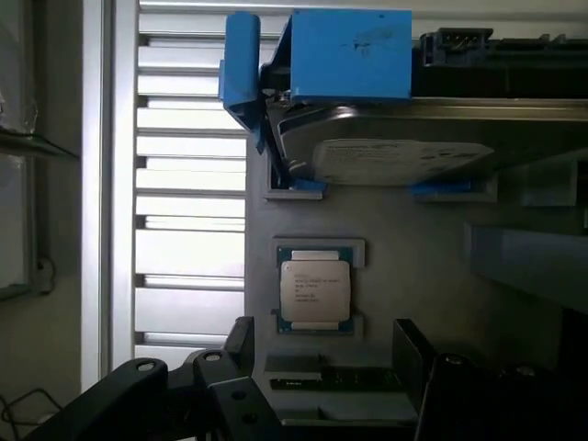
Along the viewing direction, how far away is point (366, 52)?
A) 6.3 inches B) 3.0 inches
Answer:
B
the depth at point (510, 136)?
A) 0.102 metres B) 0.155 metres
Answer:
A
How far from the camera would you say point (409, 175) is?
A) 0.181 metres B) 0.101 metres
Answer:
A
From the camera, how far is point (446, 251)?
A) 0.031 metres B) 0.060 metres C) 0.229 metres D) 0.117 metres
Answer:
C
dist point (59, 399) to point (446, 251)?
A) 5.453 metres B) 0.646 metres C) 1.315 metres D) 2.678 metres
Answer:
C
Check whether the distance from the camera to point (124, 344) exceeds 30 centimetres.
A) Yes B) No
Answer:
B
